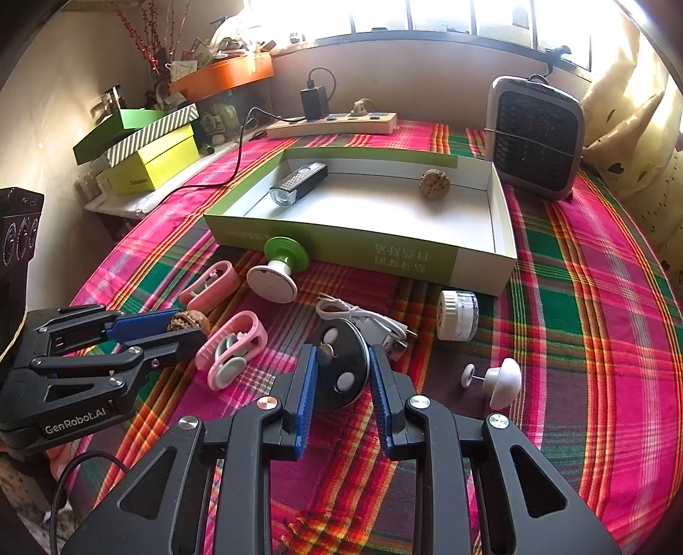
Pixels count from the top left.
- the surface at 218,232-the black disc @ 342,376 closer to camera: The black disc @ 342,376.
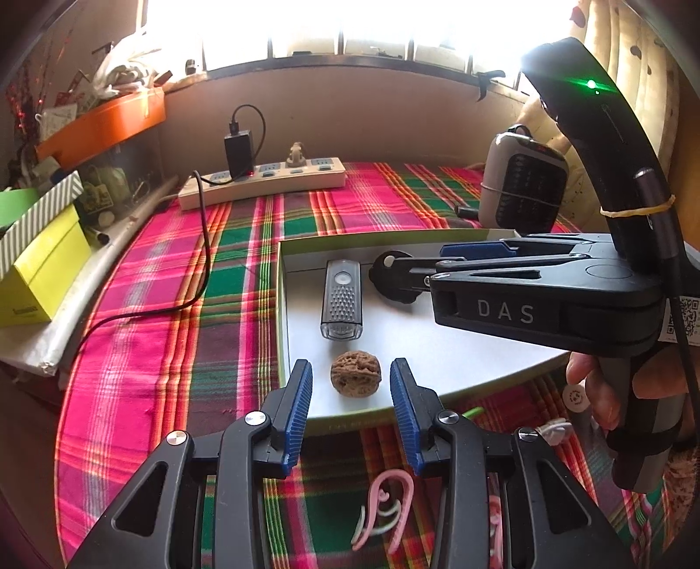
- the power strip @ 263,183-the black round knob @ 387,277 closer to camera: The black round knob.
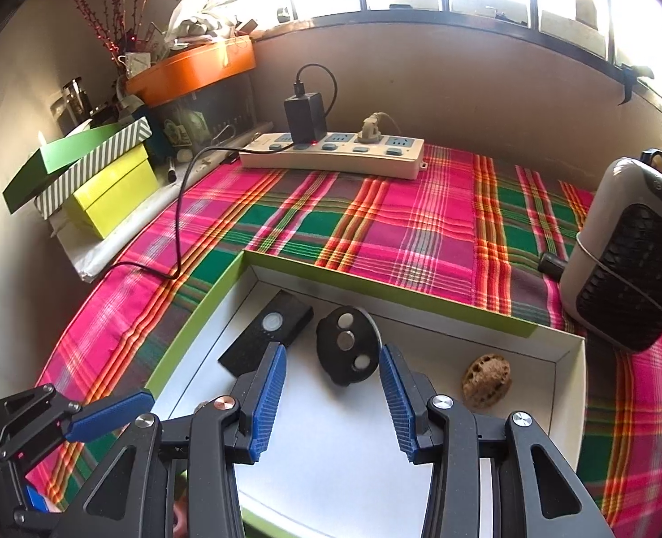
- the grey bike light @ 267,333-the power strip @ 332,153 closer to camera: The grey bike light.
